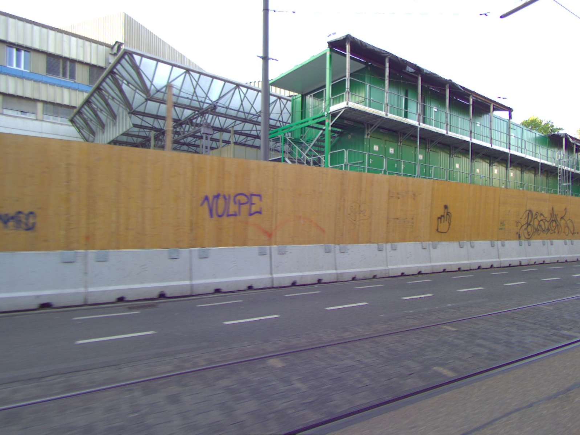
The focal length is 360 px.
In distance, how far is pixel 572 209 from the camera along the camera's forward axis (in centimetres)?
1759

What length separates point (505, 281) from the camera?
32.0 ft

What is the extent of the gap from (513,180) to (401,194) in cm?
1981

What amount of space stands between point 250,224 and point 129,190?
2793 millimetres

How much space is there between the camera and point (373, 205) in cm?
1074

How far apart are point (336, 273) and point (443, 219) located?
499 centimetres

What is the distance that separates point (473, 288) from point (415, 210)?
358 cm

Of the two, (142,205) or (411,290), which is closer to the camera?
(142,205)

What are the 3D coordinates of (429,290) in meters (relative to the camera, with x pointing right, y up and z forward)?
(3.24, -1.64, 8.34)

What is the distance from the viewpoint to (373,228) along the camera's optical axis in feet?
35.3

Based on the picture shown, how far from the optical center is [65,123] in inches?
1140

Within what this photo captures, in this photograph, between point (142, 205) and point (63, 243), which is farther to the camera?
point (142, 205)

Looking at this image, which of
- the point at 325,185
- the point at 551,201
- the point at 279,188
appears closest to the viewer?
the point at 279,188

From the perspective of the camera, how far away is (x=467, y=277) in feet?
33.9

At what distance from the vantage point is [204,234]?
808 cm

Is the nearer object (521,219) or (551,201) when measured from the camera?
(521,219)

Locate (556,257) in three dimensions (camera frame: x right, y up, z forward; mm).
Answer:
(12298, -1775, 16528)

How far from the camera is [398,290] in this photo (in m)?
8.36

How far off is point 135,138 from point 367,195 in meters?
24.6

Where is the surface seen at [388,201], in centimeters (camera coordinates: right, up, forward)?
(303, 48, 1101)

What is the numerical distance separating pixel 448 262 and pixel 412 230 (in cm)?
195

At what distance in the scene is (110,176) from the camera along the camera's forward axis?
23.1 feet

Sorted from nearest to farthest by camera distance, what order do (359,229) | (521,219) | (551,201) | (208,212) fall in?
(208,212), (359,229), (521,219), (551,201)
